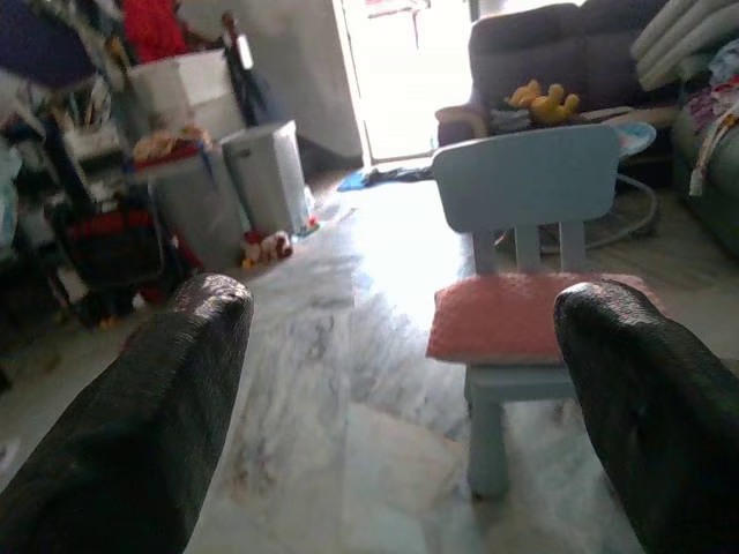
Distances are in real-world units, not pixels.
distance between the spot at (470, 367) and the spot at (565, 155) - 44.2 centimeters.
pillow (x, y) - (531, 315)
